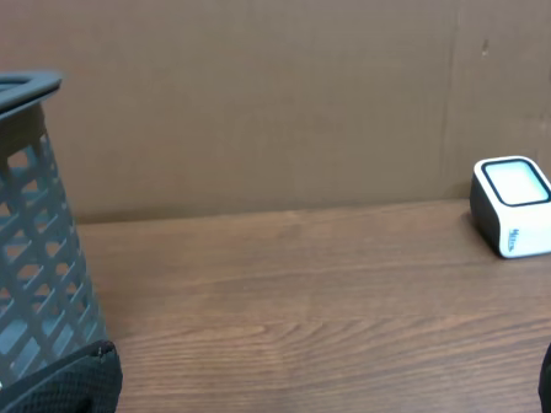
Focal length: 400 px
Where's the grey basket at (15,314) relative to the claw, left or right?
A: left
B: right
A
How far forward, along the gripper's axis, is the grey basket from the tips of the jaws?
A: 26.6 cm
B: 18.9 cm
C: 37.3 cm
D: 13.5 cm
D
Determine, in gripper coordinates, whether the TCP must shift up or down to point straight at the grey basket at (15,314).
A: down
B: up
A
